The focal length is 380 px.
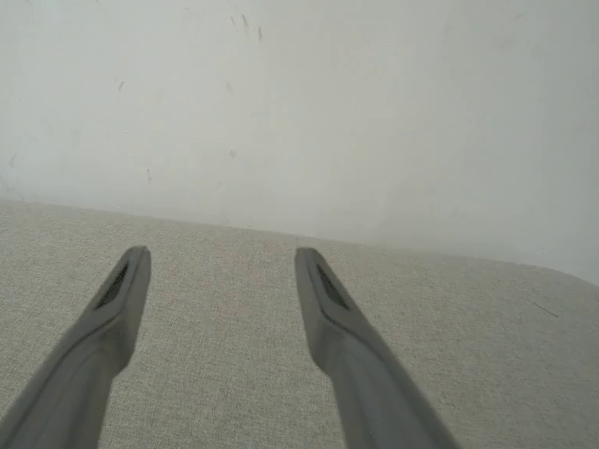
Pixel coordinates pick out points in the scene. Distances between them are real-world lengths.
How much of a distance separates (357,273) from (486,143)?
0.812ft

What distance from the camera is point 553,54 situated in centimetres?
44.6

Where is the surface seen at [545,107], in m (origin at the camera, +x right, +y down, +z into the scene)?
(0.272, -0.132, 0.476)

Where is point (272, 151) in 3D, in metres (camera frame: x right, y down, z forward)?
(-0.036, -0.097, 0.509)

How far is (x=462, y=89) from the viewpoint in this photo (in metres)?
0.466

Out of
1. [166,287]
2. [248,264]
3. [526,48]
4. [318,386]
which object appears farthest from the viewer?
[526,48]

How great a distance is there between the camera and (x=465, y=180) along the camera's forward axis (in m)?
0.528

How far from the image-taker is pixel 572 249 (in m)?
0.577

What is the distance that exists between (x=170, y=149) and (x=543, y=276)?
18.55 inches

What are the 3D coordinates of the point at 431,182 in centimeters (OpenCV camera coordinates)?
(16.6, -5.5, 53.0)

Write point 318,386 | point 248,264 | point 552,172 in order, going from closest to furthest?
1. point 318,386
2. point 248,264
3. point 552,172

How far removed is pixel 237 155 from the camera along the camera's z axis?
512mm

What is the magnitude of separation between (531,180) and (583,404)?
0.982ft

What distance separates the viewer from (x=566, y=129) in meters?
0.490

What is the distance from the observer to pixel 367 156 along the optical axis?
511 mm

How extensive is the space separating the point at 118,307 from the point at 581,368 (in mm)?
372

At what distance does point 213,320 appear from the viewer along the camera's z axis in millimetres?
290

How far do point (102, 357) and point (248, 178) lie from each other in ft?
1.536

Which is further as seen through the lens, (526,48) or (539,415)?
(526,48)

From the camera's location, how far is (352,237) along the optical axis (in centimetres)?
57.7

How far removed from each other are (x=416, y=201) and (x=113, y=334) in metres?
0.508

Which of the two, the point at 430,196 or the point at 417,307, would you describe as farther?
the point at 430,196
